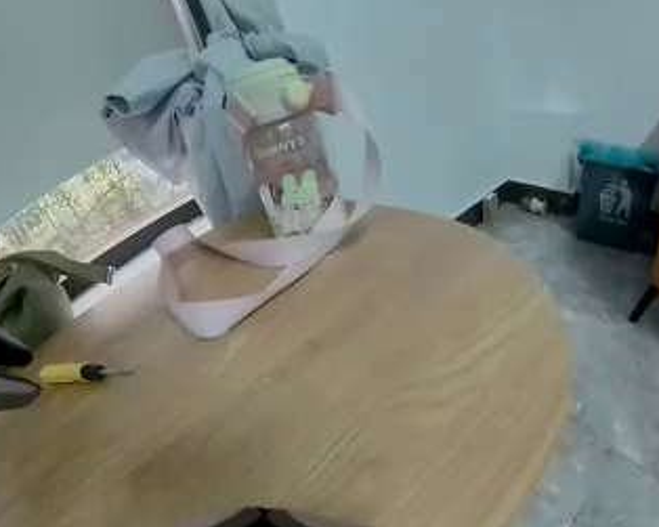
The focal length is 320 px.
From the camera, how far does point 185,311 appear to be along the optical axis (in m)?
0.257

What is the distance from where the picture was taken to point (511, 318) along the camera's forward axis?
0.207m

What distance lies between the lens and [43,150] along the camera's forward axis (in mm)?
502

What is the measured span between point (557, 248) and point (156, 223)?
1.234 metres

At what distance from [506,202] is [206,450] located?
1522 millimetres

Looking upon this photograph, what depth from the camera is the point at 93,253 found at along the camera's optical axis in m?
0.671

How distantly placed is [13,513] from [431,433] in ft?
1.034

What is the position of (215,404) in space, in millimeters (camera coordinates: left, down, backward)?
(77, 93, -190)

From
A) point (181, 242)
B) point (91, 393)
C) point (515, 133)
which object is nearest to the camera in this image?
point (91, 393)

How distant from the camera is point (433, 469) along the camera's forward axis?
132 mm

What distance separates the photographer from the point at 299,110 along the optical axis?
0.293 metres

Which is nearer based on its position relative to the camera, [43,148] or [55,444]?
[55,444]

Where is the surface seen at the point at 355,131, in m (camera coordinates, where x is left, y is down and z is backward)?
(-0.027, -0.129, -0.320)

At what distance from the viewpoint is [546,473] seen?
11.9 cm

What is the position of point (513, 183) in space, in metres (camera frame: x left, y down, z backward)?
(-0.756, -0.354, -1.310)

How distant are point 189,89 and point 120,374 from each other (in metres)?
0.460

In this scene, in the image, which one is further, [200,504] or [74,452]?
[74,452]

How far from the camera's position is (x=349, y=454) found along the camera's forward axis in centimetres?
14.5

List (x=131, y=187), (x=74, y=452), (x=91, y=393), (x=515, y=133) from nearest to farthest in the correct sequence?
1. (x=74, y=452)
2. (x=91, y=393)
3. (x=131, y=187)
4. (x=515, y=133)

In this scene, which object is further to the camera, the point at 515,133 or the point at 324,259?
the point at 515,133

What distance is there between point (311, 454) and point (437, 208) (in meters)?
1.001

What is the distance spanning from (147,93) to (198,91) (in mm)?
79

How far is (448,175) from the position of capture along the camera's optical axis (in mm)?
1030
